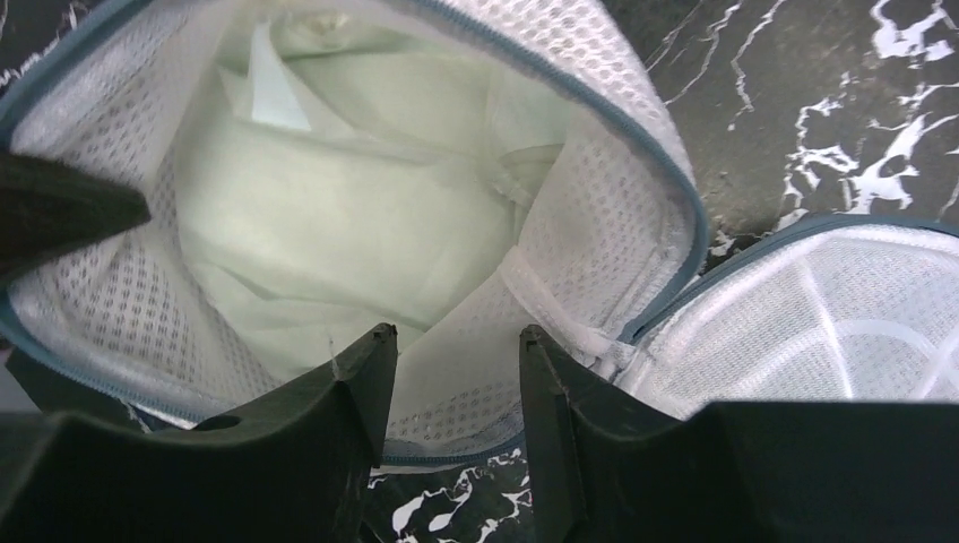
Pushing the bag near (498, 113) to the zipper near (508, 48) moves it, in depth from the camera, closer
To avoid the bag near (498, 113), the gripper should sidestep left.
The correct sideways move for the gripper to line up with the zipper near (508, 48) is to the right.
